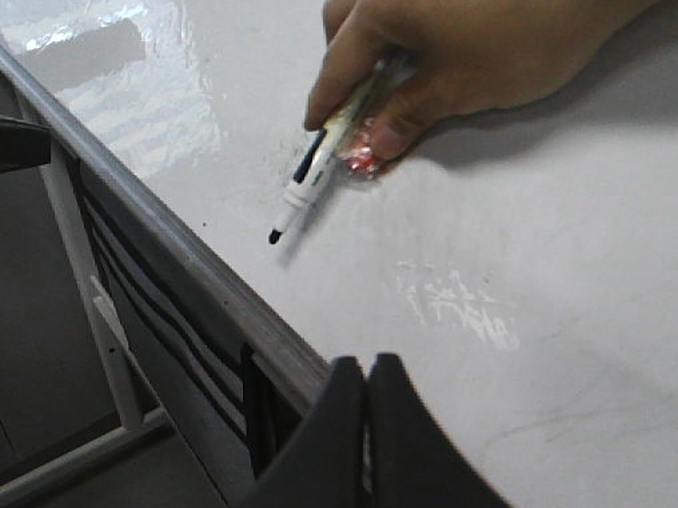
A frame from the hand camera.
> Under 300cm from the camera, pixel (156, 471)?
Yes
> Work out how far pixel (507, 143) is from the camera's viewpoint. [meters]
It's 0.264m away.
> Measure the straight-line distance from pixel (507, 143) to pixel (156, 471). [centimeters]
My estimate is 121.1cm.
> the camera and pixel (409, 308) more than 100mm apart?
Yes
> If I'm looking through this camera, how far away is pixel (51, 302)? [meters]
Somewhere near 1.112m.
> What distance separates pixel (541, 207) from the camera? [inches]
Estimated at 9.7in.
